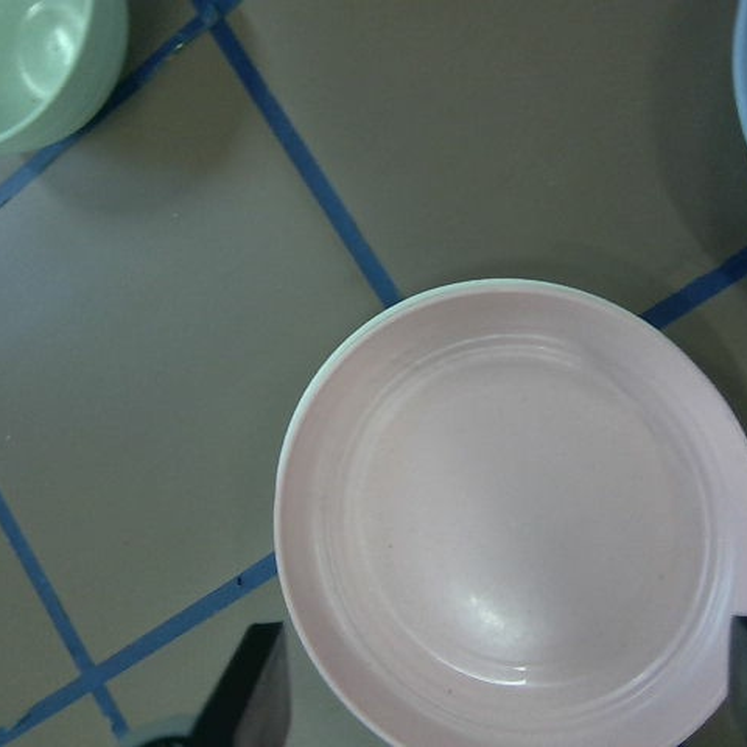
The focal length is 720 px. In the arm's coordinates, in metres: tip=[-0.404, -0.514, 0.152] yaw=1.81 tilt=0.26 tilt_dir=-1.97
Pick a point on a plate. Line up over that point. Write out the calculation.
Plate: at (525, 533)
Spot straight below the gripper: (554, 520)
Offset right in the image ≈ -0.013 m
Offset up in the image ≈ -0.006 m
Image right, in the arm's axes = (cos(yaw), sin(yaw)) = (cos(1.81), sin(1.81)) = (-0.237, 0.972)
Image up, in the arm's axes = (-sin(yaw), cos(yaw)) = (-0.972, -0.237)
Move = offset right × image right + offset up × image up = -0.013 × (-0.237, 0.972) + (-0.006) × (-0.972, -0.237) = (0.009, -0.011) m
Target = tip + move = (-0.404, -0.514) + (0.009, -0.011) = (-0.395, -0.525) m
Distance to move = √(0.009² + (-0.011)²) = 0.014 m
Already lined up (within 0.02 m)? 0.014 < 0.02, so yes
